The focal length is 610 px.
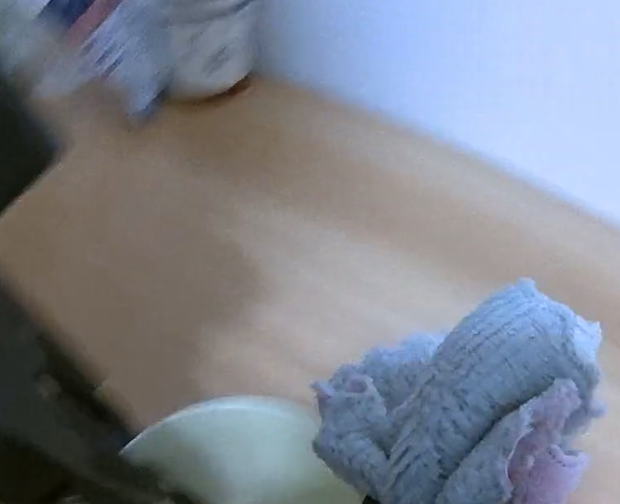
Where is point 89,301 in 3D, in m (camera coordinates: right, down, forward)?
(-0.158, 0.029, 0.426)

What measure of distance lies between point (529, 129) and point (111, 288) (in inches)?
13.95

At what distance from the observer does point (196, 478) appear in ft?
0.964

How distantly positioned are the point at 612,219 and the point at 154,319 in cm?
38.7

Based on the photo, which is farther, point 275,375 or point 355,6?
point 355,6

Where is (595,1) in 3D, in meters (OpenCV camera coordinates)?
(0.197, -0.195, 0.401)

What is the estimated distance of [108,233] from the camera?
0.475 m

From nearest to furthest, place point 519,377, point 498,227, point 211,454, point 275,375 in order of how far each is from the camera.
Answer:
point 519,377 < point 211,454 < point 275,375 < point 498,227

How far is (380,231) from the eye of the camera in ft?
1.597

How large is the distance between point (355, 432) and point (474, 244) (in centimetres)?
37.7

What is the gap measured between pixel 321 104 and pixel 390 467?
0.531m

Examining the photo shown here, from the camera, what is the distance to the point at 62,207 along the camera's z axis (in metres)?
0.498

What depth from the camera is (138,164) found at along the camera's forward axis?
53.7cm

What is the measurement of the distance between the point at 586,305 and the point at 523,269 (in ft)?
0.188

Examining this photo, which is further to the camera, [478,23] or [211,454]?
[478,23]

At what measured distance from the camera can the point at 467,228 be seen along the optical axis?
0.496 m

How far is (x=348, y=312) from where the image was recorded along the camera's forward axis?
0.429 m

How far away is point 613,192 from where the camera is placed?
0.487 m

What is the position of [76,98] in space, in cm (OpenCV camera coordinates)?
(-24.8, -16.7, 61.3)

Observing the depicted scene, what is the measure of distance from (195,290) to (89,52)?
0.809ft

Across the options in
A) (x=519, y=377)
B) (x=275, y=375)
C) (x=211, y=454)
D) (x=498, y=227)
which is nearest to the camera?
(x=519, y=377)

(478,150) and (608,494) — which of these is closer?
(608,494)

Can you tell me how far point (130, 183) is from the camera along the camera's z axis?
20.38 inches
